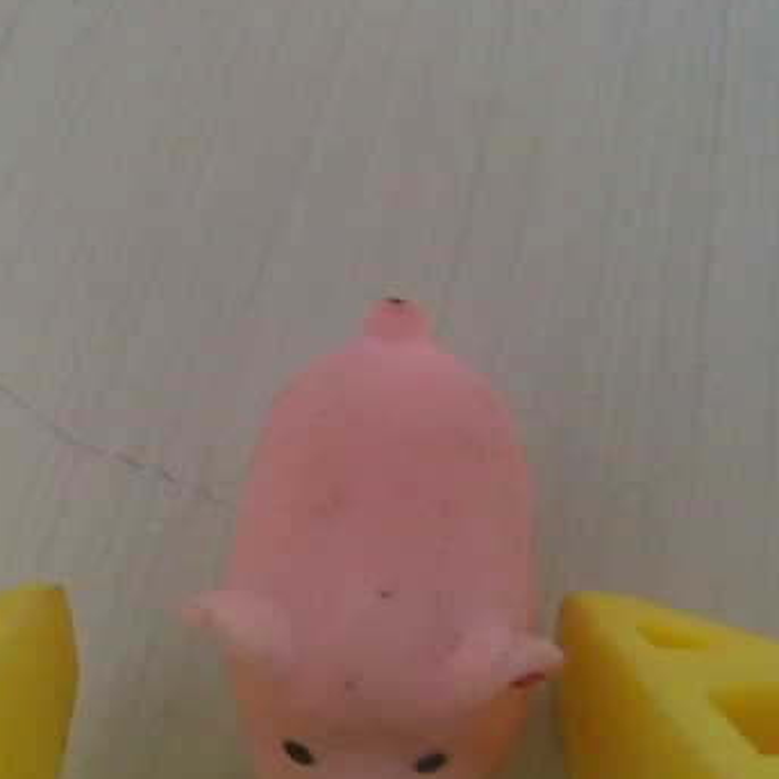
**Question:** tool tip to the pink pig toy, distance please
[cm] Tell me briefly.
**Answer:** 2.0 centimetres from the fingertips.

